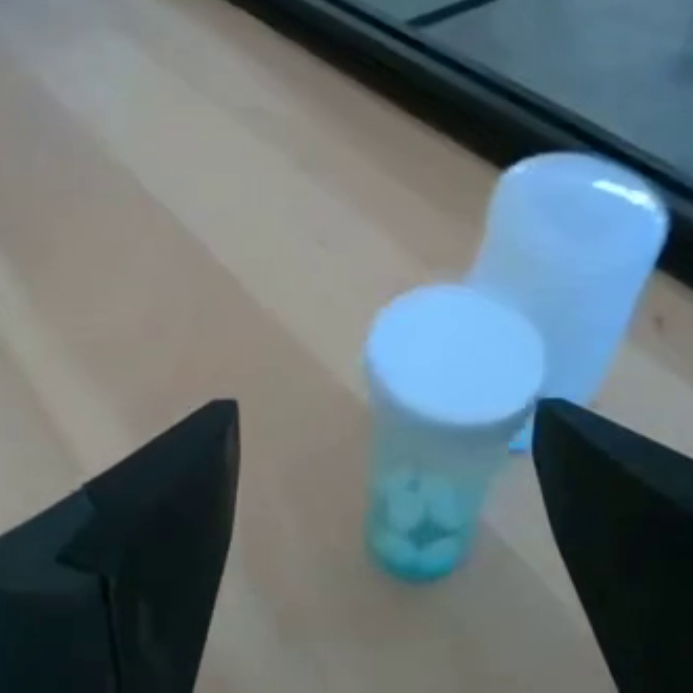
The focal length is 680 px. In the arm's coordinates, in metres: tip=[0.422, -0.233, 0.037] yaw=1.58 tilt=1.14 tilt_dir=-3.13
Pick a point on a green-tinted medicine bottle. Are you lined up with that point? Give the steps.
Green-tinted medicine bottle: pixel (430, 453)
Going straight down, the gripper lands at: (403, 425)
Error right in the image: about 0.004 m
Error up in the image: about -0.007 m
Image right, in the arm's axes = (cos(yaw), sin(yaw)) = (cos(1.58), sin(1.58)) = (-0.009, 1.000)
Image up, in the arm's axes = (-sin(yaw), cos(yaw)) = (-1.000, -0.009)
Move = error right * image right + error up * image up = 0.004 * (-0.009, 1.000) + (-0.007) * (-1.000, -0.009) = (0.007, 0.004) m
New position = tip + move = (0.422, -0.233) + (0.007, 0.004) = (0.429, -0.229) m
Length of the move = sqrt(0.007^2 + 0.004^2) = 0.008 m
Lined up (within 0.02 m)? 0.008 < 0.02, so yes
